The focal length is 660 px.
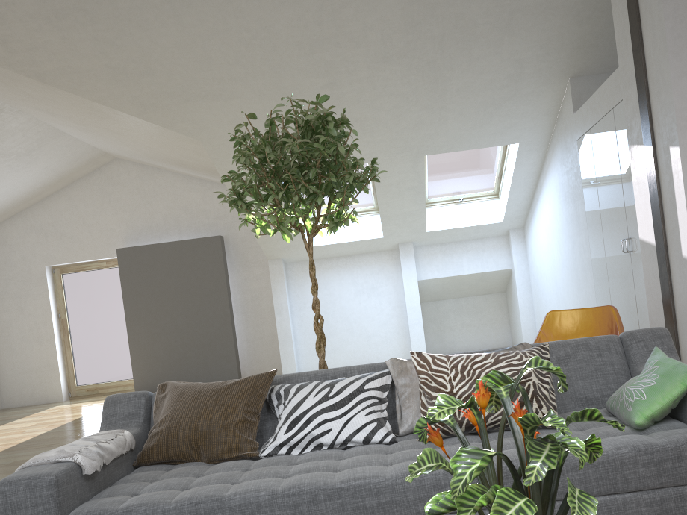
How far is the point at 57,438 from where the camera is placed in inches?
262

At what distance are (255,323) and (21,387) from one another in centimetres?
386

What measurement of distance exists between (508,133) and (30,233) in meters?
7.70

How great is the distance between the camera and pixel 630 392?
7.64 feet

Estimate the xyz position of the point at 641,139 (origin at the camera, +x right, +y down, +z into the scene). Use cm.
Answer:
(197, -78, 434)

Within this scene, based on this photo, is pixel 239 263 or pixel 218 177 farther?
pixel 239 263

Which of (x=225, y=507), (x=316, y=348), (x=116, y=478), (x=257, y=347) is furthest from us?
(x=257, y=347)

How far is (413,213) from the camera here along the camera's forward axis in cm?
855

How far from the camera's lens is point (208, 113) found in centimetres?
650

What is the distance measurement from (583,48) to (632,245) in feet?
6.61

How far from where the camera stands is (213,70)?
598cm

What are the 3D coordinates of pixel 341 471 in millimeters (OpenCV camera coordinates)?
(-7, 734, 2230)

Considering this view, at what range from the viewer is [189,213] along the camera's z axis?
1063 cm

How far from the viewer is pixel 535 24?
5.72 m

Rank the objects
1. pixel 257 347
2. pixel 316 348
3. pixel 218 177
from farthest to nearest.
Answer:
pixel 257 347 > pixel 218 177 > pixel 316 348

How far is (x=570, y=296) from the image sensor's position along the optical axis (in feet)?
23.4

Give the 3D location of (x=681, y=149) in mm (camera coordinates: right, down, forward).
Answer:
(1959, -627, 3782)

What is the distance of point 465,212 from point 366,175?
569 centimetres

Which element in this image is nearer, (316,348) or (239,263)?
(316,348)

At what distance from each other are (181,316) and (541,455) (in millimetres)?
9585

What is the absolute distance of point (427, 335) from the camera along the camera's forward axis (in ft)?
33.4

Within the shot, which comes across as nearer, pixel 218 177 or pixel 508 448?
pixel 508 448

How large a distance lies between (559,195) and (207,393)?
543 centimetres
